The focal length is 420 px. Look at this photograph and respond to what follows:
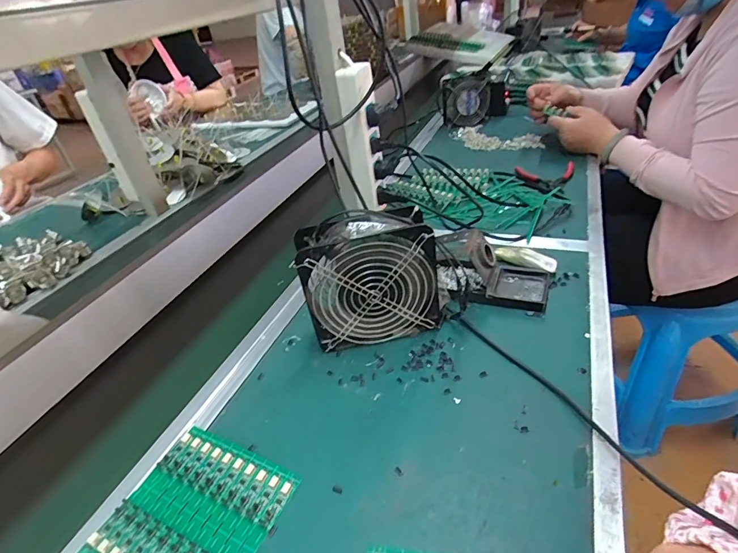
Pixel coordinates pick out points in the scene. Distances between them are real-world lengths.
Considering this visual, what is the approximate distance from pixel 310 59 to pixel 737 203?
0.744 metres

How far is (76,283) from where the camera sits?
761 millimetres

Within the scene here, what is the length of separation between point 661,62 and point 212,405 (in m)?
1.097

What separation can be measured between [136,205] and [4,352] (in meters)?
0.427

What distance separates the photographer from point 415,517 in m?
0.351

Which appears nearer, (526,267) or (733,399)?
(526,267)

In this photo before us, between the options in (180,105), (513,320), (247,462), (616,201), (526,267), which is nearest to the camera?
(247,462)

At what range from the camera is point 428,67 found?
1.453 m

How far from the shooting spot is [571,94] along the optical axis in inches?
37.39

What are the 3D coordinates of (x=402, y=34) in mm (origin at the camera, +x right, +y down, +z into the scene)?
(170, -1223, 2129)

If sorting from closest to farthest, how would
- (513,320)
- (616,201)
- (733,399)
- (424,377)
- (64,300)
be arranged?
(424,377)
(513,320)
(64,300)
(616,201)
(733,399)

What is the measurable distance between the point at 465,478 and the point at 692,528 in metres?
0.160

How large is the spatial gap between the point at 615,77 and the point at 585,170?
0.625 m

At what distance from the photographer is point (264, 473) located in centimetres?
39.3

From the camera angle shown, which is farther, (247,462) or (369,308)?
(369,308)

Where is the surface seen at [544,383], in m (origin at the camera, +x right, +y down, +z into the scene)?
(0.180, 0.110, 0.434)

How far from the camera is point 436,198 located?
766mm

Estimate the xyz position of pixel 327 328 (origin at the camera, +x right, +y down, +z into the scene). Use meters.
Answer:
(-0.048, 0.061, 0.490)

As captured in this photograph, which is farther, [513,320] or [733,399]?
[733,399]

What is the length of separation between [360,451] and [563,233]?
18.19 inches

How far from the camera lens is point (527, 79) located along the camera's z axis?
128.5 centimetres

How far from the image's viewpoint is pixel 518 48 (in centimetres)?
139.1

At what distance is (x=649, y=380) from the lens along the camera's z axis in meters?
1.043
